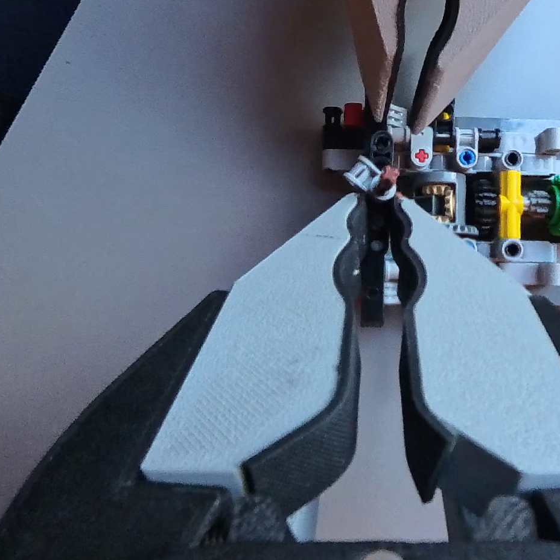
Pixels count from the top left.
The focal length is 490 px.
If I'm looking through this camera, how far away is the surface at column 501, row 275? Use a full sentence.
The surface at column 501, row 275 is at a depth of 9.4 cm.
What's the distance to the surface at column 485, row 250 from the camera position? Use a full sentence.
From where the picture was taken, the surface at column 485, row 250 is about 16.3 cm away.
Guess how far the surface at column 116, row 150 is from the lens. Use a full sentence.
From the lens, the surface at column 116, row 150 is about 20.3 cm away.
